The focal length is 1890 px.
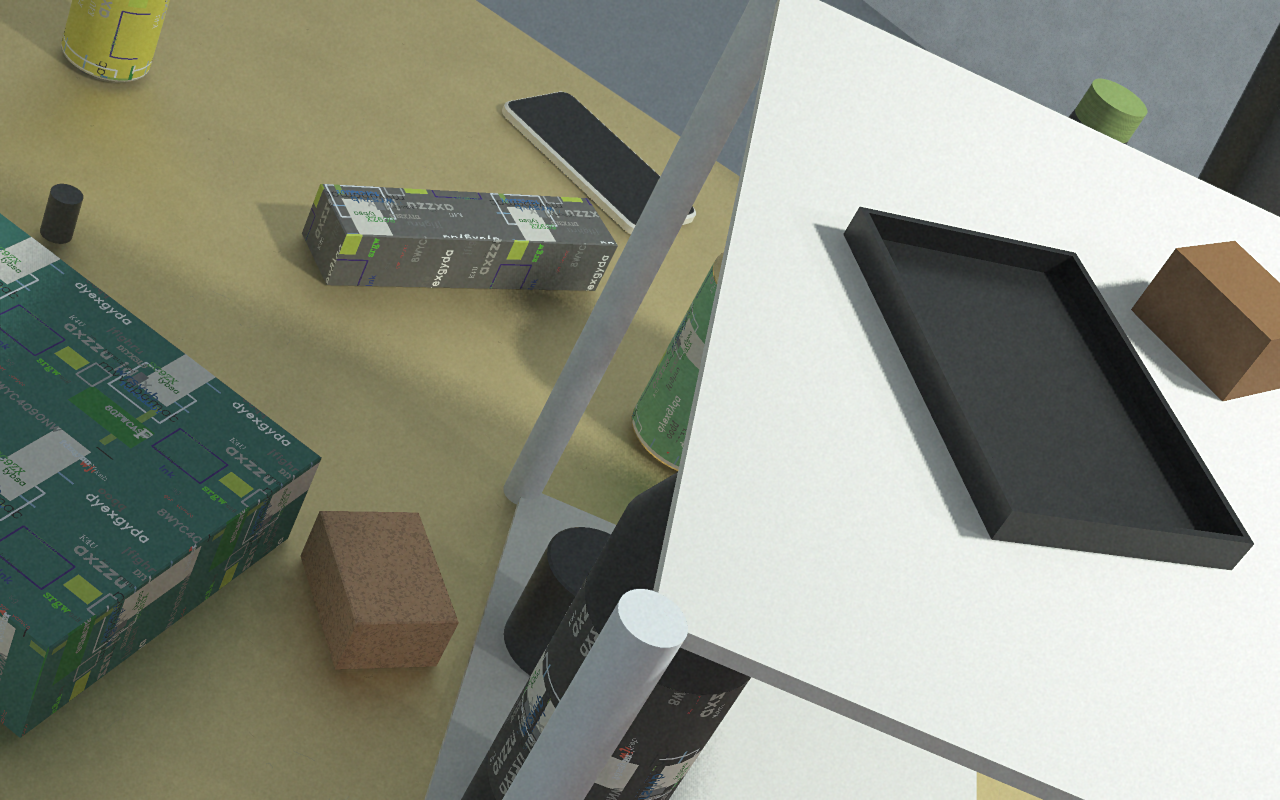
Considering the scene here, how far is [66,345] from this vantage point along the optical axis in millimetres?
865

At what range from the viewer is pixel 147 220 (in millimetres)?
1049

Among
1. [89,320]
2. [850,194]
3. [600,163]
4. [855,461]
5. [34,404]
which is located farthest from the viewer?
[600,163]

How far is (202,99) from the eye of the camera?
3.793ft

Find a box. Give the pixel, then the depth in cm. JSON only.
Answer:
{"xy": [456, 239], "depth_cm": 108.8}

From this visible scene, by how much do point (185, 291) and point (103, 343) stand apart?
0.145 m

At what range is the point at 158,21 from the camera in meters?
1.116

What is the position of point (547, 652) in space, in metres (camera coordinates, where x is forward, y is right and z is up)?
(0.761, -0.037, -0.102)

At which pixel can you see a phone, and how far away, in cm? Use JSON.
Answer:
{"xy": [587, 154], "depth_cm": 127.5}

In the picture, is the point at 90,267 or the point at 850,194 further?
the point at 90,267

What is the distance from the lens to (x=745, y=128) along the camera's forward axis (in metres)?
3.418

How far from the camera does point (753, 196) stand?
2.202 ft

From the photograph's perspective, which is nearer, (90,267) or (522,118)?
(90,267)

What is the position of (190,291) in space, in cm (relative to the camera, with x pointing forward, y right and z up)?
(101.9, -24.2, 5.9)

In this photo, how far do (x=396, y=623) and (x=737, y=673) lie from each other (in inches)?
7.90

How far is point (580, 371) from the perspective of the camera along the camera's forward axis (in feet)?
3.092

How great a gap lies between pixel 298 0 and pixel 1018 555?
856 mm

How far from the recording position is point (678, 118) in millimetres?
3345

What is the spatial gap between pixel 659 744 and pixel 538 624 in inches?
6.39
